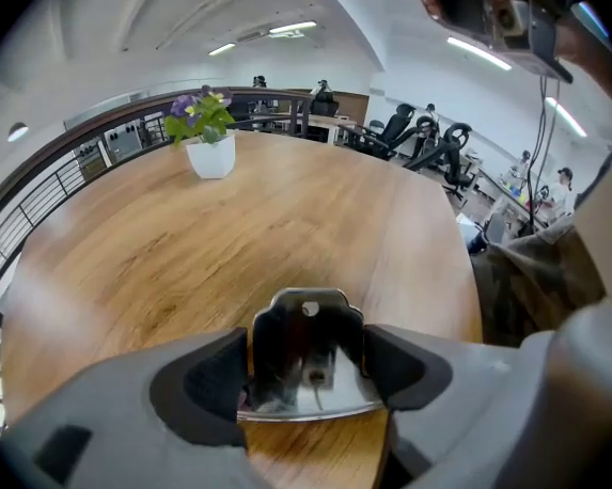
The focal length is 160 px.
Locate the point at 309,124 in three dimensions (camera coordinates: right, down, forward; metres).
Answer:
(0.035, -1.341, 1.557)

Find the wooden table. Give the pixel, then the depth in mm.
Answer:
[178, 257], 139 mm

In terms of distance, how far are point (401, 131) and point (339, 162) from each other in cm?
174.7

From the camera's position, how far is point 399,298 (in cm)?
13.2

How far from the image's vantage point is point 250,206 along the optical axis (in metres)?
0.210

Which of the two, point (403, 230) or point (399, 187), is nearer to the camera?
point (403, 230)

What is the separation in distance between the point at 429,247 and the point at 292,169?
0.941 feet

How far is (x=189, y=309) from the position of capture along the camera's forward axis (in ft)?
0.351

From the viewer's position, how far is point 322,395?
0.065 m

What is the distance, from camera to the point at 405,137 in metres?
1.186

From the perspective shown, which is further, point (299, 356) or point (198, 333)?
point (198, 333)

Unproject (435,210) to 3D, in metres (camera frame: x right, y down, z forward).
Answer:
(0.257, -0.069, 0.267)

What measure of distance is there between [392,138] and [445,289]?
1989 mm

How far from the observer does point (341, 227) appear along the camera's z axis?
0.195 metres

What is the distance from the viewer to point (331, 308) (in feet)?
0.269

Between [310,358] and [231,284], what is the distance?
90 mm

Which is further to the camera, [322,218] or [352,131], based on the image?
[352,131]

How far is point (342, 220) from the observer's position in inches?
8.13
